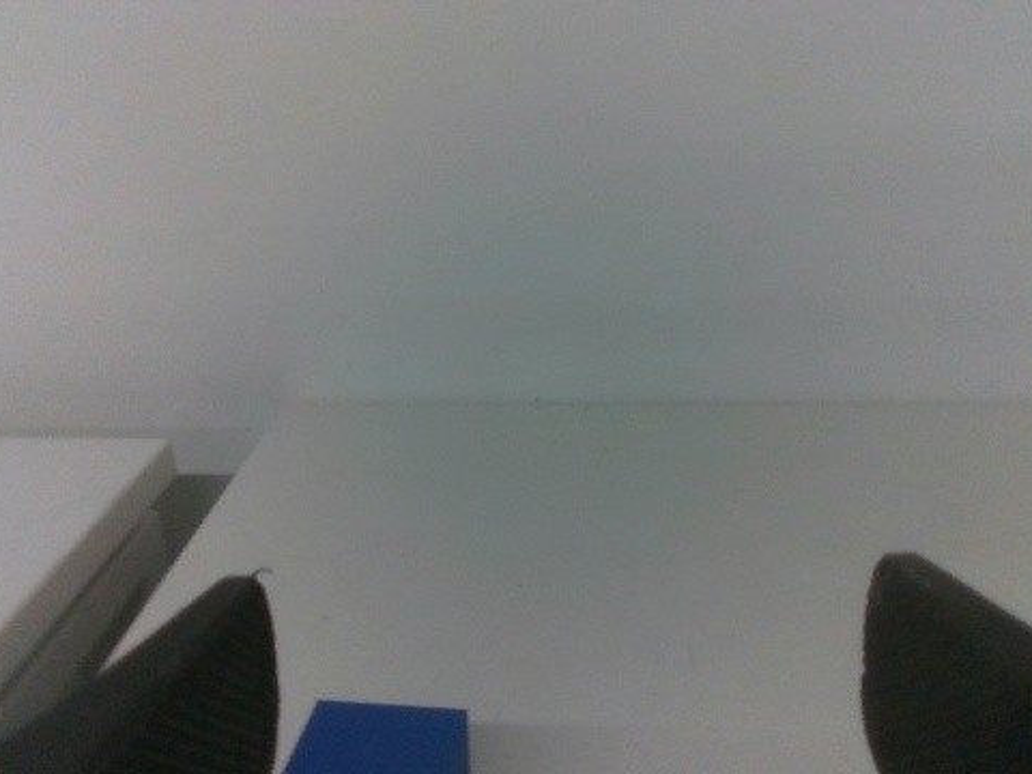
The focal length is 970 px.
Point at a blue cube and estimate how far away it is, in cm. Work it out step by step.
Position in the image: (362, 738)
Edge pixels: (302, 737), (467, 737)
Span in the image = 467 - 302 = 165 px
True span ≈ 5.2 cm
Depth = focal length * true span / span in the image = 970 * 5.2 / 165 = 30.6 cm
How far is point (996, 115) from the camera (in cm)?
56.9
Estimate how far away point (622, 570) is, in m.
0.481
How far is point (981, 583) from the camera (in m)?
0.463
